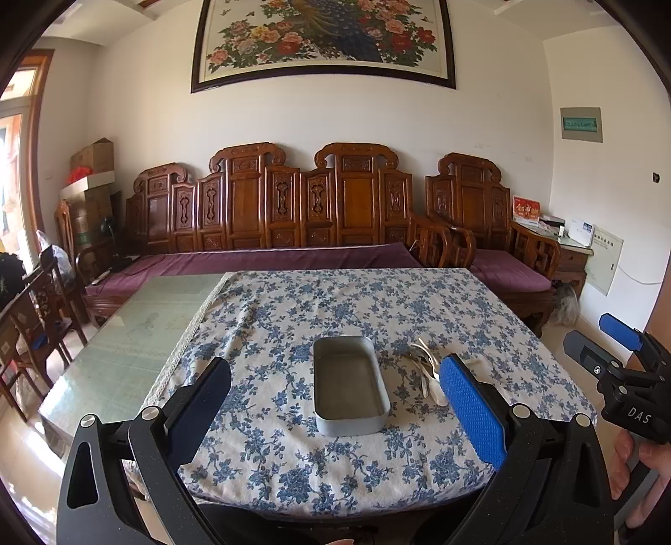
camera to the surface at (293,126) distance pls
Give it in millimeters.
Roughly 1405 millimeters.
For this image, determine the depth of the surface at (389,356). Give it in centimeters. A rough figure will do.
The depth is 56 centimeters.
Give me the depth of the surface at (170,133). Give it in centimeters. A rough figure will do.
Close to 134 centimeters.
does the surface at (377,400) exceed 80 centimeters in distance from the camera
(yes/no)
No
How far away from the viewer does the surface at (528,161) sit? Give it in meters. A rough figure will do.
The surface at (528,161) sits about 1.44 meters away.
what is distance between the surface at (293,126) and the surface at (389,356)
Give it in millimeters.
Straight line: 1494 millimeters.
